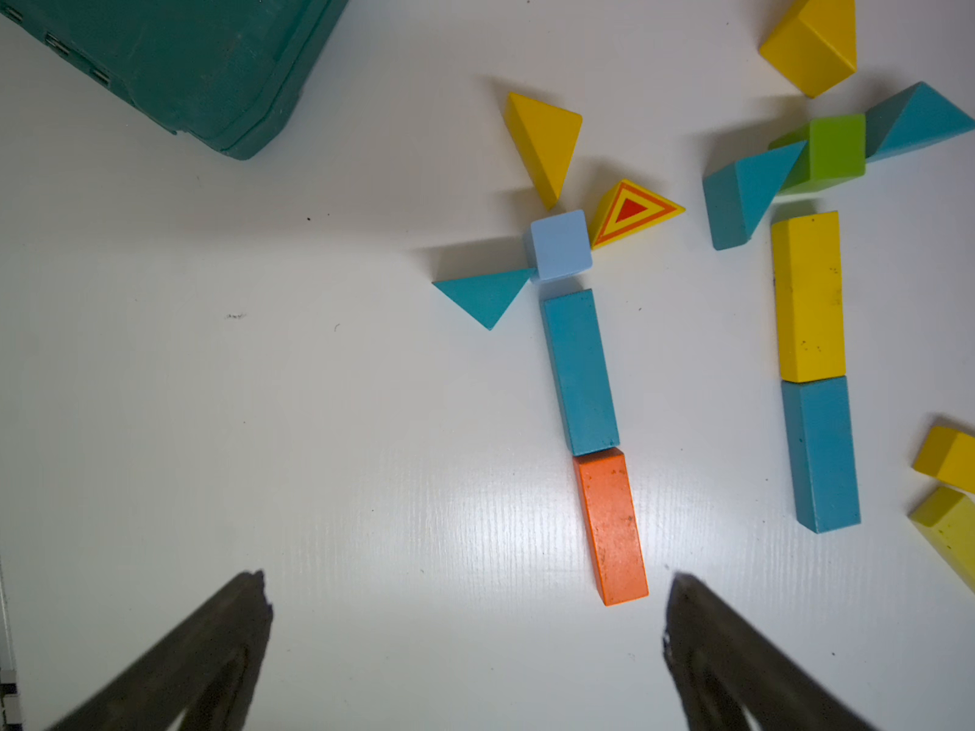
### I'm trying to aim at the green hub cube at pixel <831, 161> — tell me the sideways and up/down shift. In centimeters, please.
Roughly 19.3cm to the right and 8.1cm up.

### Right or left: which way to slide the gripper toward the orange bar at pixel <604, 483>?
Hmm, right.

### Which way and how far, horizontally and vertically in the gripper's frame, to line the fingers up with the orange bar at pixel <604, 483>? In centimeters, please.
You'd move 8.3cm to the right and 8.5cm down.

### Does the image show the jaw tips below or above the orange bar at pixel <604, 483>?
In the image, the jaw tips are below the orange bar at pixel <604, 483>.

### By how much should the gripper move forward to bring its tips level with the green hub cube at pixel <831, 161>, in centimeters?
Roughly 17.6cm ahead of the tips.

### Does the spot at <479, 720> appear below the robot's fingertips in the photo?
Yes.

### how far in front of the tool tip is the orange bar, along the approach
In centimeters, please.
I'd say 12.9cm.

